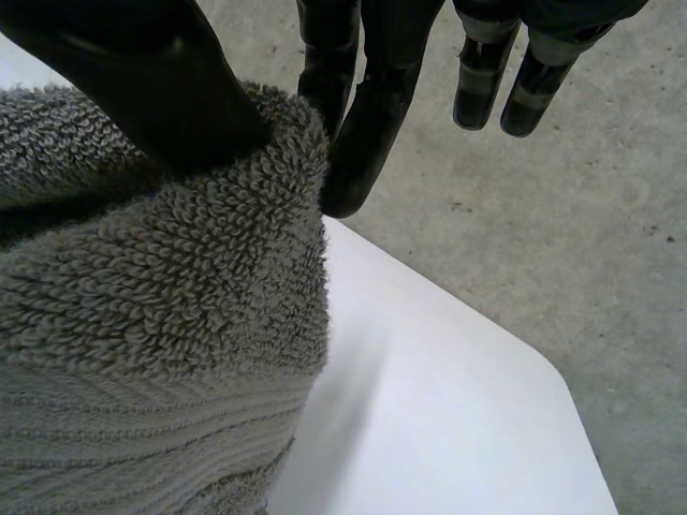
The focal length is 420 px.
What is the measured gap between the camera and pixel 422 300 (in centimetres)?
51.8

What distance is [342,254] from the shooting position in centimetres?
51.5

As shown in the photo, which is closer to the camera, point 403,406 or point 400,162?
point 403,406

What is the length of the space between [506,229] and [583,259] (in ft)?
0.33

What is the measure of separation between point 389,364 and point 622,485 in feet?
1.64

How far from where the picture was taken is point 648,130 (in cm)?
47.2

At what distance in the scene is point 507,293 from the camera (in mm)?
570

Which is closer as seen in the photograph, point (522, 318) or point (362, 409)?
point (362, 409)

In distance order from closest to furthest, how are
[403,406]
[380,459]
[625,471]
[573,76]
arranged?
1. [380,459]
2. [403,406]
3. [573,76]
4. [625,471]

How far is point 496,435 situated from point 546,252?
27.3 cm

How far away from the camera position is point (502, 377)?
18.02 inches

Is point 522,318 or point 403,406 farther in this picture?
point 522,318

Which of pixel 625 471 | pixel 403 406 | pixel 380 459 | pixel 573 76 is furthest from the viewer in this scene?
pixel 625 471

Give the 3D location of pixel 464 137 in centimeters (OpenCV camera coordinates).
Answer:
(15.5, -14.5, 52.6)

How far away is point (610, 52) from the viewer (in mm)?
461

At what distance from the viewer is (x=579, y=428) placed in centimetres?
45.3

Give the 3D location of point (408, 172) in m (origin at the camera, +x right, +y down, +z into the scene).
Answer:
(0.090, -0.108, 0.557)

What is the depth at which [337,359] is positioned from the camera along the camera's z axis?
0.34 meters

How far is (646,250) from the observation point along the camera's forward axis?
20.06 inches

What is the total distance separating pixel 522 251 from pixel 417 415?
0.31 m

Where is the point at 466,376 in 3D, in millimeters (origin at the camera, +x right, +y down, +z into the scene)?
(126, 122, 421)

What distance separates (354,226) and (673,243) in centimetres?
39.1

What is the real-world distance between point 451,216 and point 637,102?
23.8 centimetres
